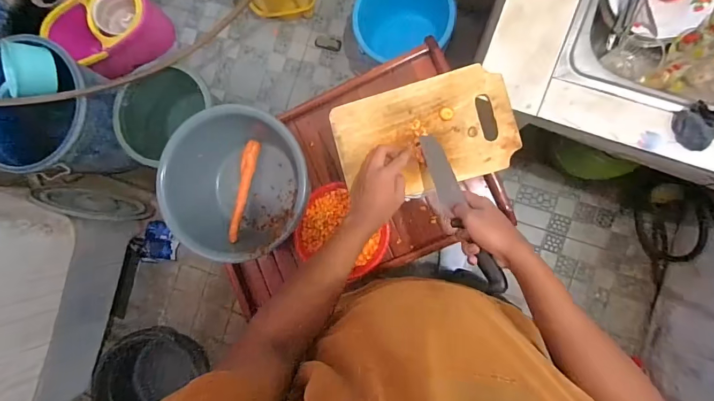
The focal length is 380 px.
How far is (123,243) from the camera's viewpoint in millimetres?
1413

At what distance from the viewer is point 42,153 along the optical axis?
1.357 metres

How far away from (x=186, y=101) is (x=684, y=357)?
181.8 centimetres

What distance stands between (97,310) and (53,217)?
0.408 meters

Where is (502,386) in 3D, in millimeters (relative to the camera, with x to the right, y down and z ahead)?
(110, 142, 292)

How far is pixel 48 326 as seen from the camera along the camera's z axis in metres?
1.116

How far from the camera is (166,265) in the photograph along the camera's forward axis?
1.551m

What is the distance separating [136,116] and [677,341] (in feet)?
6.337

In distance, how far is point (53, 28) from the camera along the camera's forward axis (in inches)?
54.91

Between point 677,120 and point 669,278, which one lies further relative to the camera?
point 669,278

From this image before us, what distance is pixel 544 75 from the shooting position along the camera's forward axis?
0.743 metres

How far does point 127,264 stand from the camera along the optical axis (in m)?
1.443

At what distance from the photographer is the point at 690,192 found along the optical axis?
1.176 meters

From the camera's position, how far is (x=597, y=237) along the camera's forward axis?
146.3 cm

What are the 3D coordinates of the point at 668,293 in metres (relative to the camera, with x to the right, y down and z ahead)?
(1.062, 0.319, 1.312)

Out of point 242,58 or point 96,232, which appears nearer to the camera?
point 96,232

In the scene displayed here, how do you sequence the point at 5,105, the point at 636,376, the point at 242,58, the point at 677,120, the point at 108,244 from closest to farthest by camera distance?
1. the point at 636,376
2. the point at 677,120
3. the point at 5,105
4. the point at 108,244
5. the point at 242,58

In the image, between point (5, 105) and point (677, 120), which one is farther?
point (5, 105)

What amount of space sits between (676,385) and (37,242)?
198.2 cm

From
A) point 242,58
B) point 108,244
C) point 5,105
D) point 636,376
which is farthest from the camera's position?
point 242,58

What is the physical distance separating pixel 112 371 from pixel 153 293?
0.301 meters

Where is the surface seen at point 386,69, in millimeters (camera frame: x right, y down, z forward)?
(68, -299, 874)

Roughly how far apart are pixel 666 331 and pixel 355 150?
1.332m
